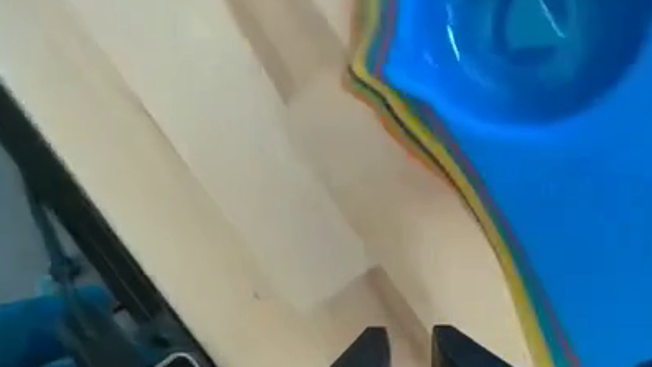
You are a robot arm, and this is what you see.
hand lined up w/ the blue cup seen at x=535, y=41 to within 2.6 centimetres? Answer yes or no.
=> No
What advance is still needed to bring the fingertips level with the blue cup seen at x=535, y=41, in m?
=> 0.030
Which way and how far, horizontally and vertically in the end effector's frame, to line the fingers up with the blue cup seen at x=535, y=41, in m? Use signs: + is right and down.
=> [0.027, -0.059]
